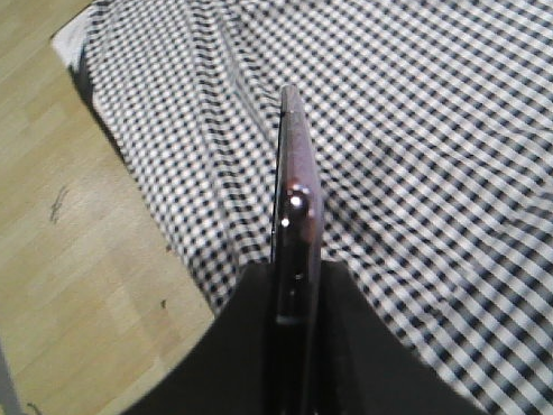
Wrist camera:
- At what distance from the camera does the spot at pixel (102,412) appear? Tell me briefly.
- Approximately 1.35 m.
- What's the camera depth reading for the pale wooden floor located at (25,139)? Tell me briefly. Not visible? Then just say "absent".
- I'd say 2.00 m.
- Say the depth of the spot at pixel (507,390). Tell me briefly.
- 0.46 m or so.
